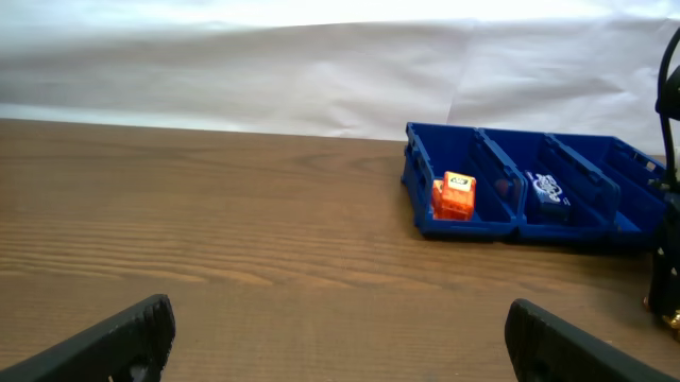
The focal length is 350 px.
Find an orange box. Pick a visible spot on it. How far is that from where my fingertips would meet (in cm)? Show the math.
Where the fingertips would meet: at (333, 319), depth ≈ 9.6 cm
Orange box: at (459, 187), depth ≈ 39.9 cm
Forward = object depth - fingertip depth = 39.9 - 9.6 = 30.3 cm
Right of the fingertips ≈ 14.7 cm
Down from the fingertips ≈ -4.1 cm
Total distance = sqrt(forward^2 + right^2 + down^2) = sqrt(30.3^2 + 14.7^2 + (-4.1)^2) = 33.9 cm
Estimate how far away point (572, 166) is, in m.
0.42
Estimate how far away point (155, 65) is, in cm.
56.4
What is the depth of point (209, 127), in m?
0.62
